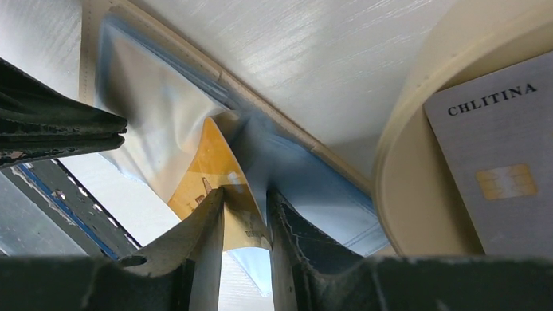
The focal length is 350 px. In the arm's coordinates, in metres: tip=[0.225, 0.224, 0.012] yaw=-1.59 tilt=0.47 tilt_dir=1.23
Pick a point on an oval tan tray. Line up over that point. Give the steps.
Oval tan tray: pixel (519, 17)
Going straight down, the gripper lands at: (245, 194)
Error right in the picture: about 0.056 m
Error up in the picture: about 0.098 m
Picture right, in the arm's axes = (cos(yaw), sin(yaw)) = (cos(-1.59), sin(-1.59)) = (-0.019, -1.000)
Picture up, in the arm's axes = (-sin(yaw), cos(yaw)) = (1.000, -0.019)
Move = error right * picture right + error up * picture up = 0.056 * (-0.019, -1.000) + 0.098 * (1.000, -0.019) = (0.097, -0.058) m
Goal = tip + move = (0.225, 0.224) + (0.097, -0.058) = (0.322, 0.166) m
Distance to move = sqrt(0.097^2 + (-0.058)^2) = 0.113 m
Lined up to begin with (within 0.02 m)? 0.113 >= 0.02, so no
